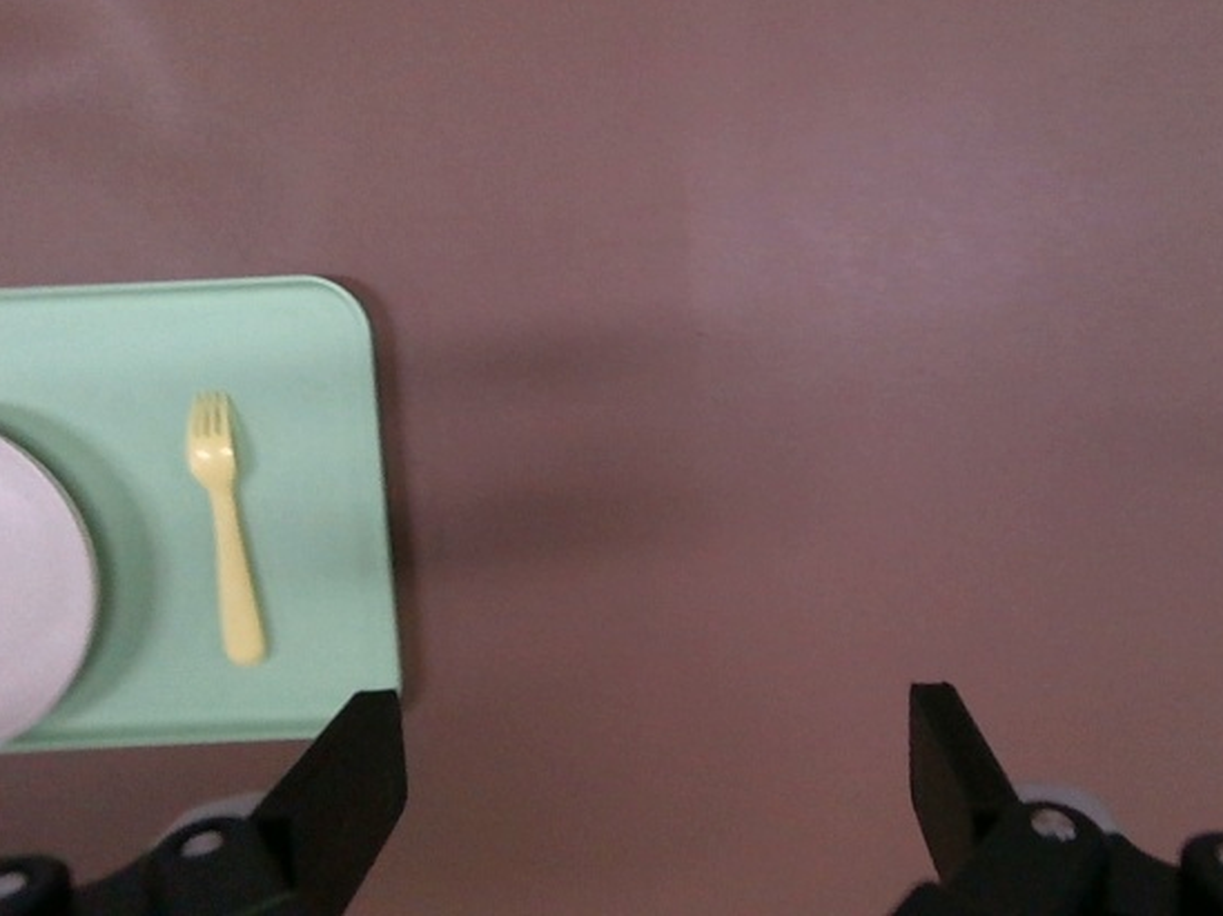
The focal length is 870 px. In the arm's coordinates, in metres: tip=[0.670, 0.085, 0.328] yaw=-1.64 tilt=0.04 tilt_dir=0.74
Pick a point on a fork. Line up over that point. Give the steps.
Fork: pixel (210, 415)
Where the gripper would land: (705, 438)
Error right in the image ≈ -0.279 m
Error up in the image ≈ 0.016 m
Image right, in the arm's axes = (cos(yaw), sin(yaw)) = (cos(-1.64), sin(-1.64)) = (-0.069, -0.998)
Image up, in the arm's axes = (-sin(yaw), cos(yaw)) = (0.998, -0.069)
Move = error right × image right + error up × image up = -0.279 × (-0.069, -0.998) + 0.016 × (0.998, -0.069) = (0.035, 0.277) m
Target = tip + move = (0.670, 0.085) + (0.035, 0.277) = (0.705, 0.362) m
Length of the move = √(0.035² + 0.277²) = 0.279 m
Lined up before moving (within 0.02 m)? 0.279 ≥ 0.02, so no
